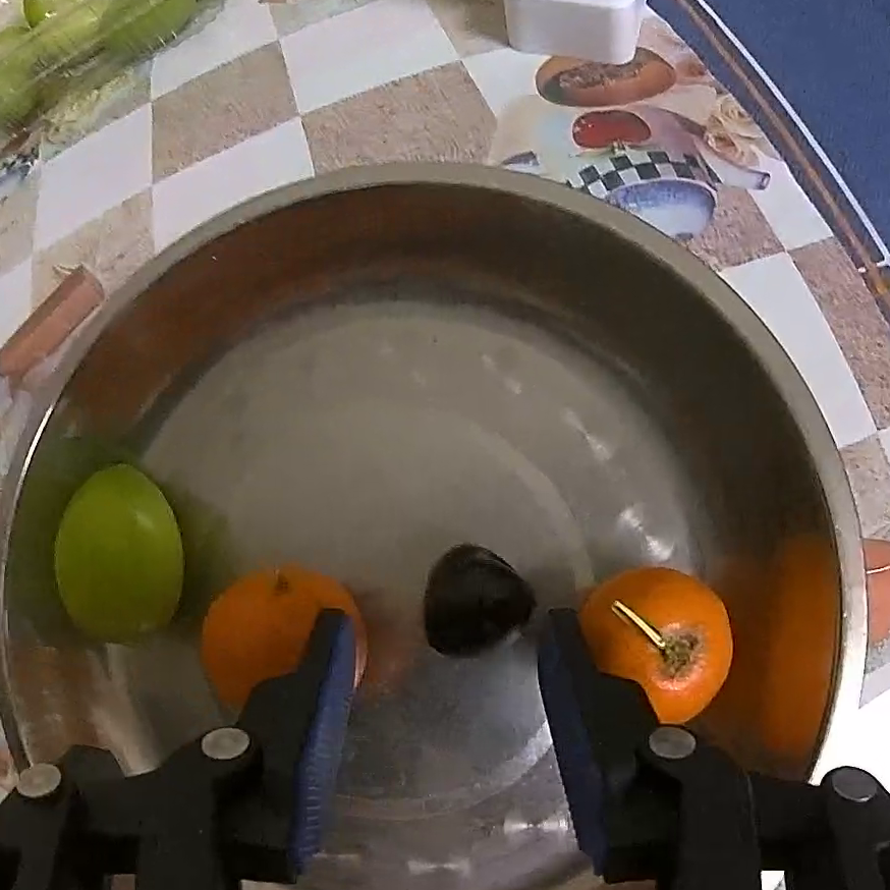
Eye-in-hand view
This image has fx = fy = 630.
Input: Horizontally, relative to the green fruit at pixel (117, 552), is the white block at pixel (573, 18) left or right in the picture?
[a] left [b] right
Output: b
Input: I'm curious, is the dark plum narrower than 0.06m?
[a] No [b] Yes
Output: b
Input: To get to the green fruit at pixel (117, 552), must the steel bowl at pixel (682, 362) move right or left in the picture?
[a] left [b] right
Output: a
